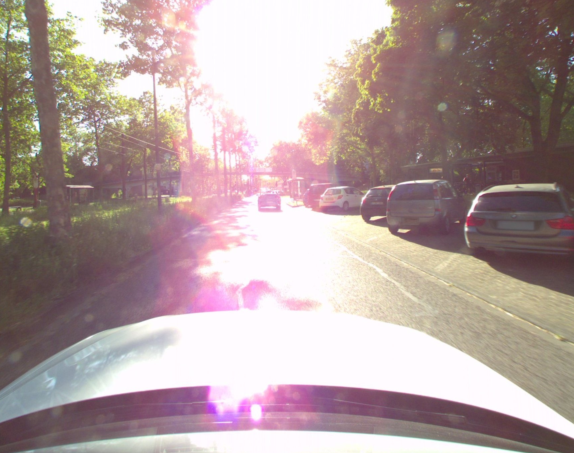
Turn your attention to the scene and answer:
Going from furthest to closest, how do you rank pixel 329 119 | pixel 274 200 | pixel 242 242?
pixel 329 119 > pixel 274 200 > pixel 242 242

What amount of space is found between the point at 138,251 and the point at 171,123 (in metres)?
40.2

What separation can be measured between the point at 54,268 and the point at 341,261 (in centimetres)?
521

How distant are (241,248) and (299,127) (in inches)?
1361

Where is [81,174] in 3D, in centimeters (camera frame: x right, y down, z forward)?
(-4674, -1157, 6800)

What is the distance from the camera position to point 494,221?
647 centimetres

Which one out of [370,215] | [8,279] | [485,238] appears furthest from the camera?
[370,215]

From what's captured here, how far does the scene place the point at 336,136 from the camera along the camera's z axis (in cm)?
3759

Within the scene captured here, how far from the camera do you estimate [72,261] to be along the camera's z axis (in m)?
4.86

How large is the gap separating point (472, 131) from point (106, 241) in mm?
26294

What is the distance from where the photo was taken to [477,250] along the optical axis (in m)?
6.77

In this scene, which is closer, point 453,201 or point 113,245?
point 113,245

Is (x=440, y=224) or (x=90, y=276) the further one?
(x=440, y=224)

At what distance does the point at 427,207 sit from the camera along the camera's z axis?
9.83 metres

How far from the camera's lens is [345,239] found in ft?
33.7

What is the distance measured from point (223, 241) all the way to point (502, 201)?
23.0 feet

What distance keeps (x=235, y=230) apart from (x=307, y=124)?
1236 inches

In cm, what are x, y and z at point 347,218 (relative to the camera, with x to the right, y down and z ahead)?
(284, -44, 1604)

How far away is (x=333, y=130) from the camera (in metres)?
40.3

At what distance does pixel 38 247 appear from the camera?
4817 millimetres

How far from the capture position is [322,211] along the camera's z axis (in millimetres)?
20985

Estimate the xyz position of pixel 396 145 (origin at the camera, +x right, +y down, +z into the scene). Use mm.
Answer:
(9831, -7326, 30127)

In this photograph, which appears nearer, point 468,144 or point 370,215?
point 370,215
